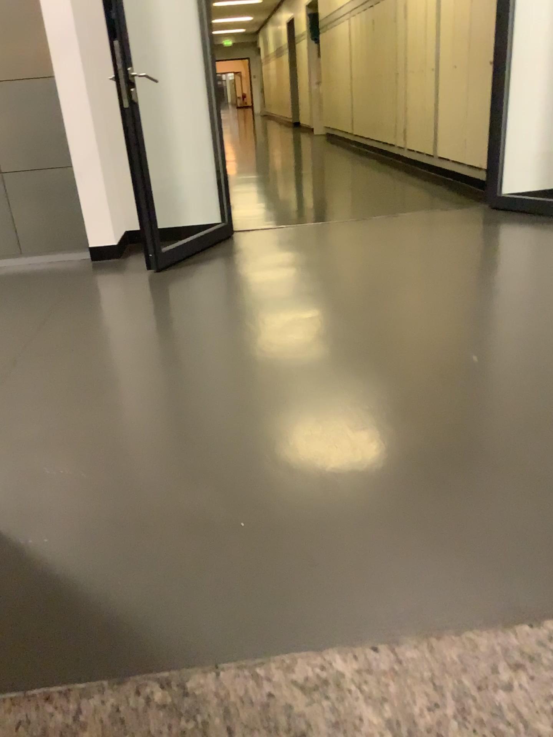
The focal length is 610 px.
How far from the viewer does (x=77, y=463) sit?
1.73 m

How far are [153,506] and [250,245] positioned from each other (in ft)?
8.92

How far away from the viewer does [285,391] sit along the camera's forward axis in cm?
206

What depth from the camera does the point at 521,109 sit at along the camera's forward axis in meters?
4.25

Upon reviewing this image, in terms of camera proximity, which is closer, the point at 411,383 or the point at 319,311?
the point at 411,383

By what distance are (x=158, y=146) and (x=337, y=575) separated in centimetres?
351

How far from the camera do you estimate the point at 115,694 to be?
3.40 feet

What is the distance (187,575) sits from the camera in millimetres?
1293

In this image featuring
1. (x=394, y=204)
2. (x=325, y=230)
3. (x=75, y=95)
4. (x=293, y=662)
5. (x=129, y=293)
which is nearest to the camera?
(x=293, y=662)

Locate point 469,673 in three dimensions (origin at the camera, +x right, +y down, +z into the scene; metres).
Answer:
(0.33, 0.53, 1.02)

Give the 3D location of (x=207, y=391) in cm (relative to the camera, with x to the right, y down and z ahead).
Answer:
(-23, 11, 210)

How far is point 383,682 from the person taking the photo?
102cm

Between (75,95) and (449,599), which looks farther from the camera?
(75,95)

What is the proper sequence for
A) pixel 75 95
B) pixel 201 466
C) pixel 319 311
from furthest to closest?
pixel 75 95
pixel 319 311
pixel 201 466

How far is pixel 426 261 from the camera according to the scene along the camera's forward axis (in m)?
3.38

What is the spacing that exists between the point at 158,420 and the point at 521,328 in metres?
1.45

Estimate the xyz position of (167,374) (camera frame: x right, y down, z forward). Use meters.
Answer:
(-0.40, 0.05, 2.26)

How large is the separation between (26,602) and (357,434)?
37.6 inches

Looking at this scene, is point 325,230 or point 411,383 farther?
point 325,230

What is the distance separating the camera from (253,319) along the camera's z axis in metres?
2.72

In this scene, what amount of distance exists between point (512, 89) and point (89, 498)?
4041 millimetres

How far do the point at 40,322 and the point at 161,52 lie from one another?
205cm

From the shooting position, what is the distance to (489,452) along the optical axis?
5.39ft
